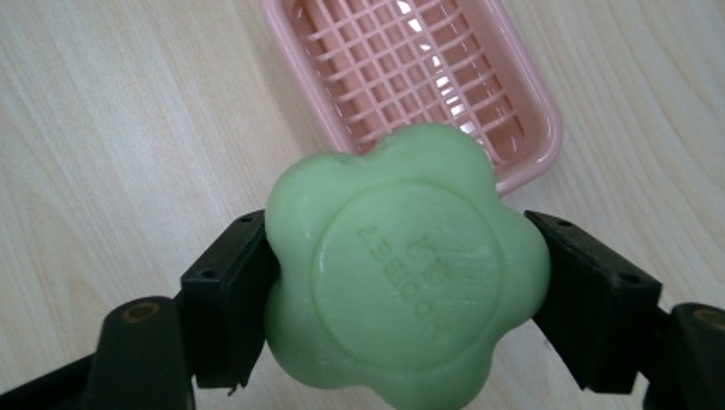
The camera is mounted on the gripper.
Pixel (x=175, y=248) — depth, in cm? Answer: around 16.8 cm
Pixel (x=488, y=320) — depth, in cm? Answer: around 7.0 cm
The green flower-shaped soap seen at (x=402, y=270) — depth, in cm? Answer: around 6.8 cm
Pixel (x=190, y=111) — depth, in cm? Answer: around 16.9 cm
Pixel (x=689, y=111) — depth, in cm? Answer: around 17.9 cm
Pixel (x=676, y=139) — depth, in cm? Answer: around 17.8 cm
